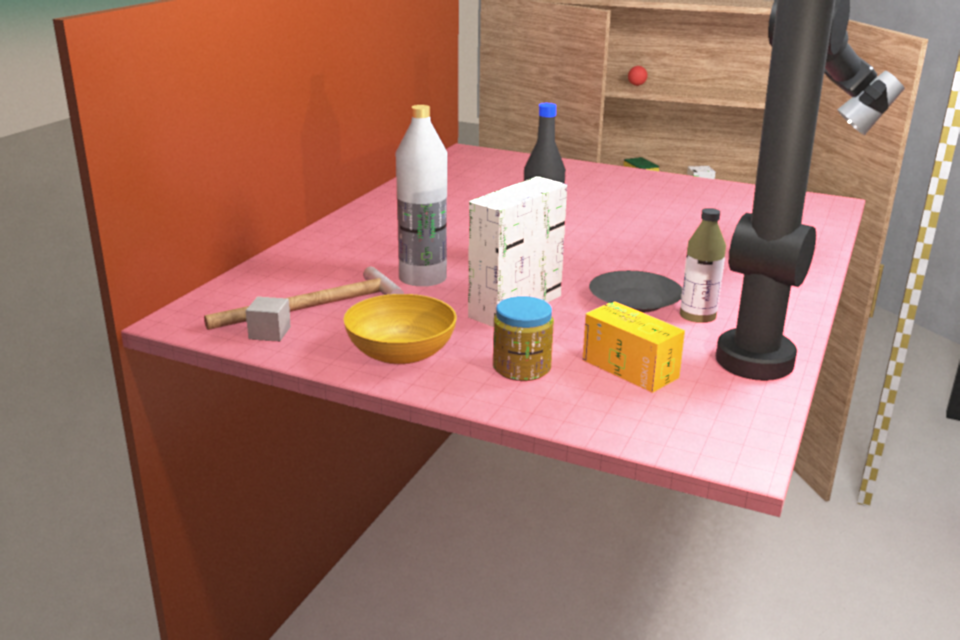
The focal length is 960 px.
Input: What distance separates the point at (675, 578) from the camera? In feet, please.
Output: 7.7 ft
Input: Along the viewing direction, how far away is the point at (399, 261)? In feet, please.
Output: 5.6 ft
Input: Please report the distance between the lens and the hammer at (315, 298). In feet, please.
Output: 5.3 ft
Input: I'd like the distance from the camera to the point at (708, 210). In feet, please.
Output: 5.0 ft
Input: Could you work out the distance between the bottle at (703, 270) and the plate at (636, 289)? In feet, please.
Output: 0.6 ft
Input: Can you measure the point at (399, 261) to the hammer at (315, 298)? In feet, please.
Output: 0.6 ft
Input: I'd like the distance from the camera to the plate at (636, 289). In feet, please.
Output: 5.6 ft
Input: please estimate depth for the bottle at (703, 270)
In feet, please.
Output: 5.1 ft
